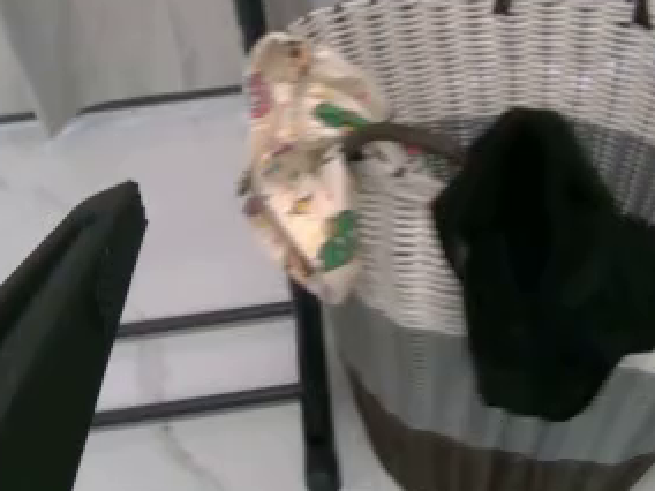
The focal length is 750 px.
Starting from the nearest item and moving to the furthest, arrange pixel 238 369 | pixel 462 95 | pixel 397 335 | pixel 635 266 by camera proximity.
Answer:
pixel 635 266, pixel 397 335, pixel 462 95, pixel 238 369

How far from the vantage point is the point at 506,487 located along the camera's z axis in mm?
725

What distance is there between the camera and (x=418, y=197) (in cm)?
51.2

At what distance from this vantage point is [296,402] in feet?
3.089

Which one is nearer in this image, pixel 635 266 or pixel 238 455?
pixel 635 266

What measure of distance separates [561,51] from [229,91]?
0.814 metres

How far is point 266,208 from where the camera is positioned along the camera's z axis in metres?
0.553

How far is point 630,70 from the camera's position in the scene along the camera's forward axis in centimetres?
70.9

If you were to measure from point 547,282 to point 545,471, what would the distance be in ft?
1.054

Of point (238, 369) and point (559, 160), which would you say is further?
point (238, 369)

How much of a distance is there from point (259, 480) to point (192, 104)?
2.653 ft

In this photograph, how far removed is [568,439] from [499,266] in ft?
0.913

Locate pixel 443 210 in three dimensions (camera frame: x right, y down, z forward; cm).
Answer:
(6.7, -2.0, 42.0)

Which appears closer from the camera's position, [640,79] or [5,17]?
[640,79]

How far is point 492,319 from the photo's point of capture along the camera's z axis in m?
0.472

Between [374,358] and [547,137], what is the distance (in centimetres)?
34.8

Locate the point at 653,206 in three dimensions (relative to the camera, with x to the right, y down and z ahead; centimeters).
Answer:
(34.6, -4.1, 76.8)

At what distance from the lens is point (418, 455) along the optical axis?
0.756 m

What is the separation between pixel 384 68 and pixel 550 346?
1.394ft

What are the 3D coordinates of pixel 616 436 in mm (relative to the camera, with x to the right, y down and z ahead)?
(251, 166, 636)

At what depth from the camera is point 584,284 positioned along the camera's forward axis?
0.446 metres

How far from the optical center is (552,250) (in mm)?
425

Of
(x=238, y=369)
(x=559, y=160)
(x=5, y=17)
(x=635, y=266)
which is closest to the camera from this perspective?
(x=559, y=160)
